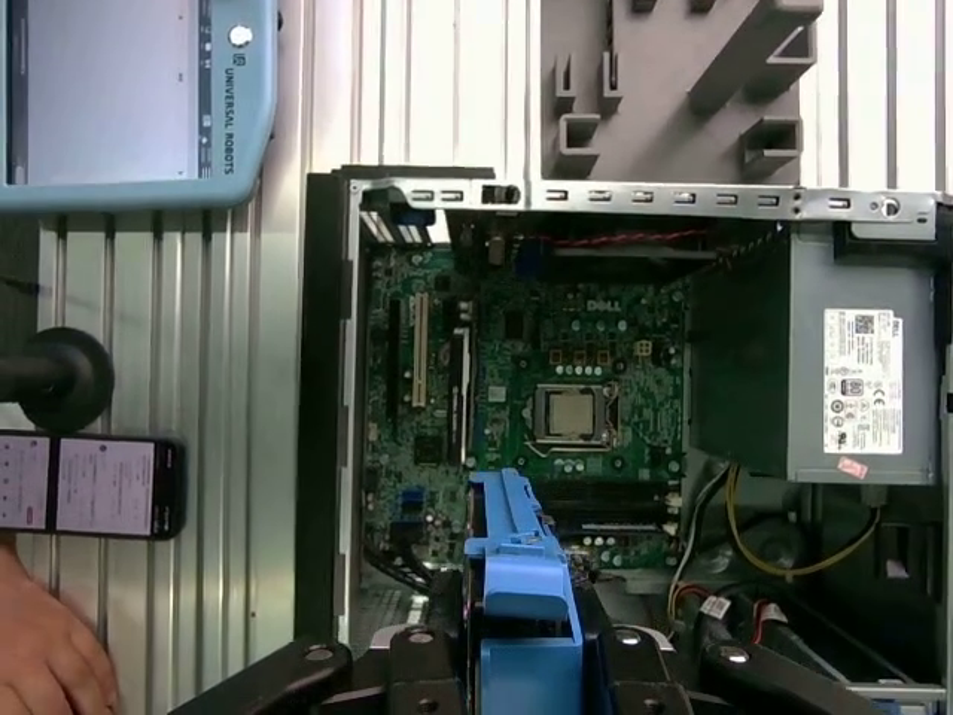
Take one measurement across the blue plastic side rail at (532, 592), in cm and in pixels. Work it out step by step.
Physical size ≈ 1.9 cm
Edge pixels: (483, 597), (570, 589)
Size in the image = √((570 − 483)² + (597 − 589)²) = 87 px
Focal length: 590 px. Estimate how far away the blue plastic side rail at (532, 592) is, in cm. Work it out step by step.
Depth = focal length × physical size ÷ size in the image = 590 × 1.9 ÷ 87 = 12.9 cm
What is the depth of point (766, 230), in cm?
33.4
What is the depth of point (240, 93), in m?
0.433
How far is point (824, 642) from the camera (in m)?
0.371
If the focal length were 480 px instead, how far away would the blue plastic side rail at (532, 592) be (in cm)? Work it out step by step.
Depth = focal length × physical size ÷ size in the image = 480 × 1.9 ÷ 87 = 10.5 cm
